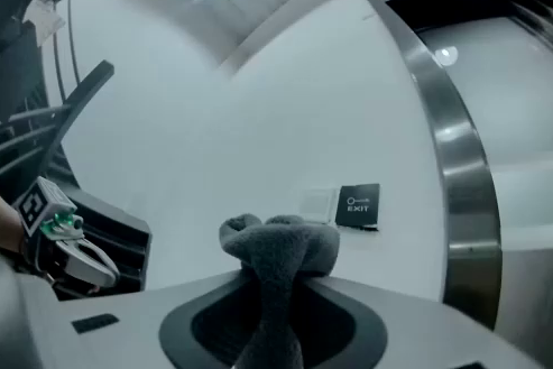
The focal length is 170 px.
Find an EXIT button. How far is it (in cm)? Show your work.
Location: (358, 205)
Opposite edges: (338, 204), (379, 206)
Size in the image = √((379 - 338)² + (206 - 204)²) = 41 px
Actual size ≈ 7.7 cm
Distance = focal length · actual size / size in the image = 170 · 7.7 / 41 = 31.9 cm
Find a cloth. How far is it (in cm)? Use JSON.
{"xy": [278, 273], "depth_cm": 8.6}
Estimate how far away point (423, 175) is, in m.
0.238
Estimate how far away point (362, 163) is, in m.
0.341
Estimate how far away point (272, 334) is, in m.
0.087
